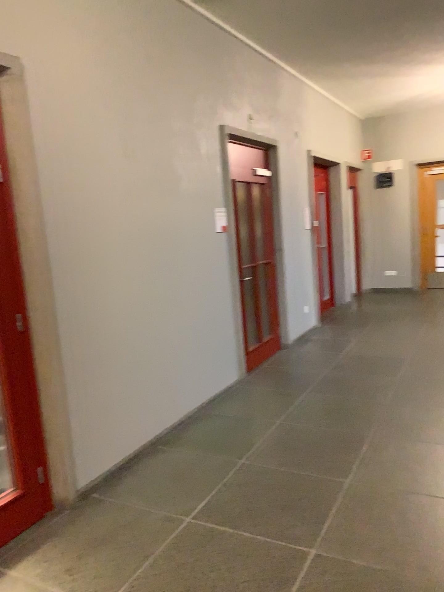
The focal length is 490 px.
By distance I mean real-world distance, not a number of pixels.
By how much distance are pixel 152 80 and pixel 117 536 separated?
305cm

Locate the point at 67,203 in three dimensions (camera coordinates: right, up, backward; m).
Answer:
(-0.91, 0.51, -2.90)

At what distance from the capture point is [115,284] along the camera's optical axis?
329 cm

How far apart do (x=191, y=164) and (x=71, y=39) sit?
58.5 inches

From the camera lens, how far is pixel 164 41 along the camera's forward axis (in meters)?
3.81

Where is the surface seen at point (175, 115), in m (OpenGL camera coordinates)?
(-0.36, 1.40, -3.96)

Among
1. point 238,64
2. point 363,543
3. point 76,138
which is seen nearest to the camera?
point 363,543

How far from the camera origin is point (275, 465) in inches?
122

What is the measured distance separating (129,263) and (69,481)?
1435mm

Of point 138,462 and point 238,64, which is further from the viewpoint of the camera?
point 238,64

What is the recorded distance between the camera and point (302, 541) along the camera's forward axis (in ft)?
7.72

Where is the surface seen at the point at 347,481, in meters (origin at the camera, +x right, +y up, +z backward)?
(0.73, -1.12, -2.86)

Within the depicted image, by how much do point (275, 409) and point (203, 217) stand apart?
177 cm

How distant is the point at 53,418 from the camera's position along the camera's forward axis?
108 inches

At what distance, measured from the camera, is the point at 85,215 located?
3037 mm

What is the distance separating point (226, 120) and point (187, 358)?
2337mm

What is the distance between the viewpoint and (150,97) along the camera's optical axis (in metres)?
3.64

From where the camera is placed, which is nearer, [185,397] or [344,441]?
[344,441]

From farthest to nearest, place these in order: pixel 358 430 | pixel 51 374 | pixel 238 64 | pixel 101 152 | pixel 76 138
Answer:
pixel 238 64, pixel 358 430, pixel 101 152, pixel 76 138, pixel 51 374

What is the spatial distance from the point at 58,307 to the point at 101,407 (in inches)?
29.5

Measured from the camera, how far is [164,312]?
382 cm

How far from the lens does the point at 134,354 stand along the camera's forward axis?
3.46 m

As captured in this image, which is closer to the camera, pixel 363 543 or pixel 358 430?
pixel 363 543
